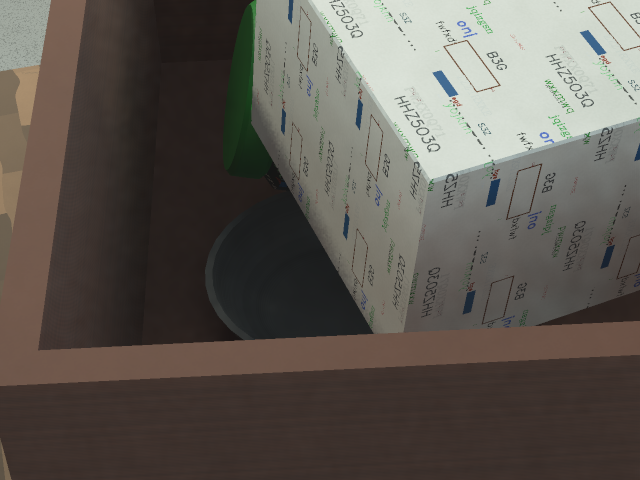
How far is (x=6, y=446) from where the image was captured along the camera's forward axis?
0.413m

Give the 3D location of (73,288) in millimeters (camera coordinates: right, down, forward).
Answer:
(-74, 15, 469)

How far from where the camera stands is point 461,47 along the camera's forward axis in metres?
0.471

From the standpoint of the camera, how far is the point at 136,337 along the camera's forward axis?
2.036 feet

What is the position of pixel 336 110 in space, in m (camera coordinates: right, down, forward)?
(0.005, -0.040, 0.486)

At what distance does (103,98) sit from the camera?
21.93 inches

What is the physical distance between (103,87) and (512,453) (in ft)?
0.720

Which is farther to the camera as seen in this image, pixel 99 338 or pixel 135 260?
pixel 135 260

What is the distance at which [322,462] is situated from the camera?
0.422 metres

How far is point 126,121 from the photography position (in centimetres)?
62.2

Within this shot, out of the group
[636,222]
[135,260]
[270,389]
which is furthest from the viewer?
[135,260]

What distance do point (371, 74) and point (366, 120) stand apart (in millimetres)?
14

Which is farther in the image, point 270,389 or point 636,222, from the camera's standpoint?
point 636,222

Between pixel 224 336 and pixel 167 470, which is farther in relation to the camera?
pixel 224 336

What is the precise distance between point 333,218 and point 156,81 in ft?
0.845

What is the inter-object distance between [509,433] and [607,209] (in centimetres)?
10.0

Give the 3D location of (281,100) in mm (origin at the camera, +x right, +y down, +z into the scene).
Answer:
(-13, -48, 533)

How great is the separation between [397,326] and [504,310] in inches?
1.49

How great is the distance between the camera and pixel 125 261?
597 mm

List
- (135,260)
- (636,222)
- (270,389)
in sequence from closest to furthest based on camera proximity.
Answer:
(270,389) → (636,222) → (135,260)

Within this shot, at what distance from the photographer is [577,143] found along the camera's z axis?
1.481 ft

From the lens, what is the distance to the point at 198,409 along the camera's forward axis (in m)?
0.405
